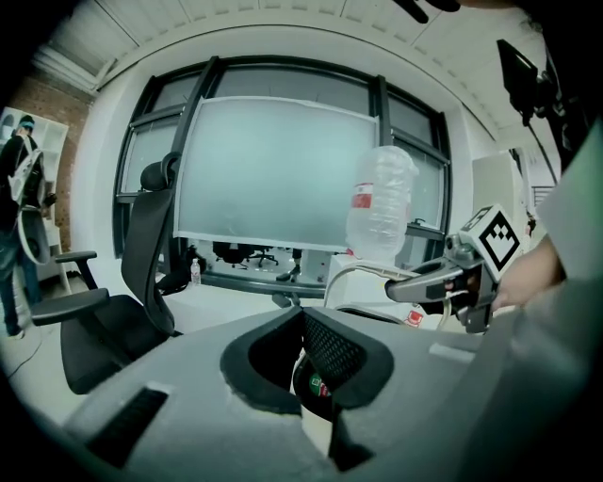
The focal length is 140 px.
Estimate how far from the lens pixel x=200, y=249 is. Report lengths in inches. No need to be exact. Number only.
43
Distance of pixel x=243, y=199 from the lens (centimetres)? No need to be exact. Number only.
102
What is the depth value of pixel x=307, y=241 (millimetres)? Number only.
1110
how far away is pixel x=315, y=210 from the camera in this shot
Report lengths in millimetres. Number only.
1078
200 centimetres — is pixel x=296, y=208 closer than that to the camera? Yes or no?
yes
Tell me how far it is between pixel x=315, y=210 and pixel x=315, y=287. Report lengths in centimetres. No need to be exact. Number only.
66
